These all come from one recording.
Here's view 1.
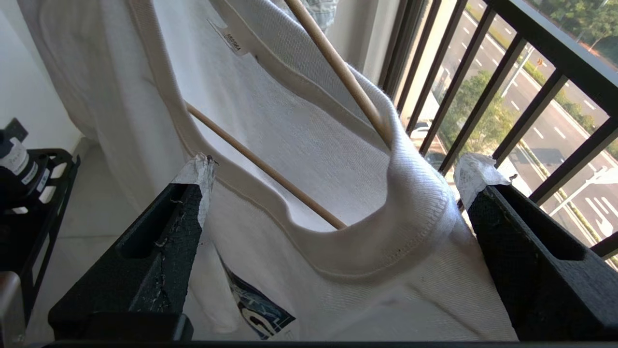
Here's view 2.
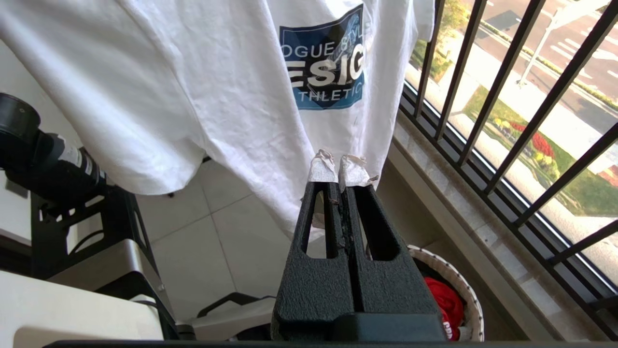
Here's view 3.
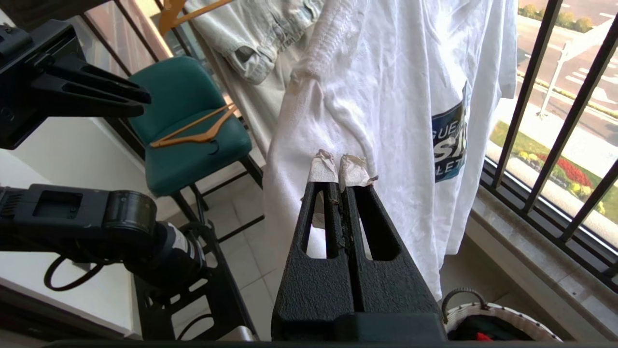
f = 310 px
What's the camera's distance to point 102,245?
39.6 centimetres
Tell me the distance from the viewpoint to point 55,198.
37.9 centimetres
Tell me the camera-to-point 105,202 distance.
39.8 centimetres
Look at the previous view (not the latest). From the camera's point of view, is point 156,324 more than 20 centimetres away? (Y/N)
Y
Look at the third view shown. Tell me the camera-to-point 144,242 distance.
41.2 centimetres
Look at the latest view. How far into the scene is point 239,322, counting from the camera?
45.7 centimetres
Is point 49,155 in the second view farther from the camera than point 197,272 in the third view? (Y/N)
N
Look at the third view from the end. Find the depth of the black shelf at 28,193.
41.1 centimetres
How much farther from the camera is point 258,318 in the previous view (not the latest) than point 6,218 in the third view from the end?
45.9 centimetres
